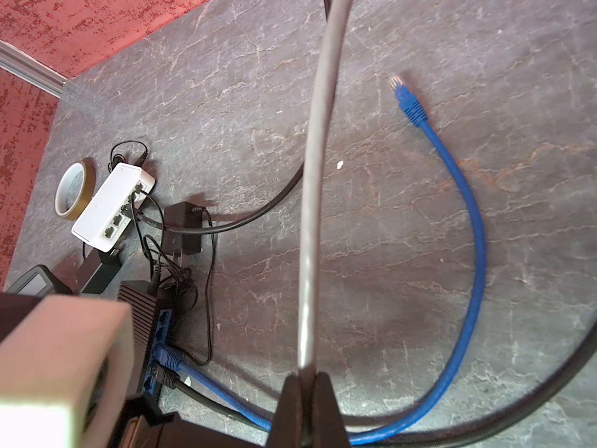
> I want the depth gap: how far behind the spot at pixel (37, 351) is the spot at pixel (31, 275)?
The spot at pixel (31, 275) is farther by 36.3 cm.
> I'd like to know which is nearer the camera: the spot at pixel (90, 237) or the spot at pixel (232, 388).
Going with the spot at pixel (232, 388).
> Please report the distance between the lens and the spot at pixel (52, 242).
Roughly 51.1 cm from the viewpoint.
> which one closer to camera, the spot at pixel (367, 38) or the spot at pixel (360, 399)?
I'd say the spot at pixel (360, 399).
